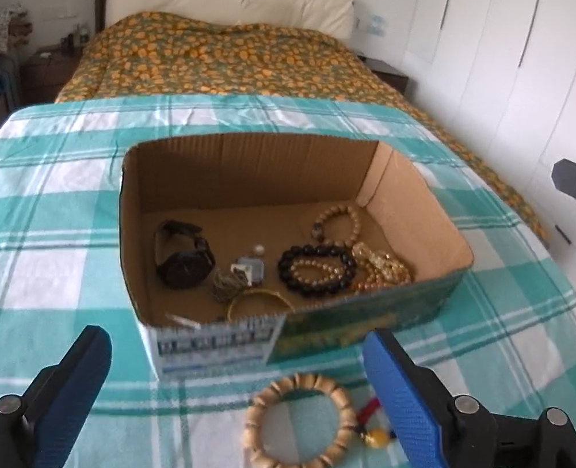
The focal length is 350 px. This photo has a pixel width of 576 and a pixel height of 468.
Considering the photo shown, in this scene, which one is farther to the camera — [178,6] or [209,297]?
[178,6]

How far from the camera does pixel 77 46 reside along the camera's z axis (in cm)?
183.3

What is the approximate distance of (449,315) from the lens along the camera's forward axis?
35.3cm

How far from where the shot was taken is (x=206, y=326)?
0.202 metres

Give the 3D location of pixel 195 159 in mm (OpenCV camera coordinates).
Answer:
(-91, -75, 342)

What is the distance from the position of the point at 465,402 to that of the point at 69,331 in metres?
0.288

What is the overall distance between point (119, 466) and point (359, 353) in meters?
0.215

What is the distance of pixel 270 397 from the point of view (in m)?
0.243

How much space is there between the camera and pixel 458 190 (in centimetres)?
56.6

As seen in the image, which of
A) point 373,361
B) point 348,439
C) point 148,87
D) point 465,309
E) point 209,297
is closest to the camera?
point 373,361

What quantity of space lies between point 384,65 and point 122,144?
2.629 m

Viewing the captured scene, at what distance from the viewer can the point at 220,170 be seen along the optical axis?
1.189 feet

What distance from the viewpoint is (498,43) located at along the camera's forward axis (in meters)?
1.768

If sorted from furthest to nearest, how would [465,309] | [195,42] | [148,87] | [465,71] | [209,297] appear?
[465,71]
[195,42]
[148,87]
[465,309]
[209,297]

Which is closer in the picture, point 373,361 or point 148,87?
point 373,361

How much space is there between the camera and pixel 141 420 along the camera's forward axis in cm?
21.4

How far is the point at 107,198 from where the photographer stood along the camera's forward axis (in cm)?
38.0

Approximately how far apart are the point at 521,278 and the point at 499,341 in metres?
0.142

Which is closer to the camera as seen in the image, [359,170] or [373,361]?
[373,361]

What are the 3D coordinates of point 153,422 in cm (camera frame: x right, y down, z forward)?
(-9.2, 13.6, 21.6)

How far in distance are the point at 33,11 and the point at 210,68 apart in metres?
1.387

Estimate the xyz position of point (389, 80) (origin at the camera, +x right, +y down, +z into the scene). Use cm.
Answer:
(79.4, -113.4, 241.9)

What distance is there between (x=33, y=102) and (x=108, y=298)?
7.483 ft
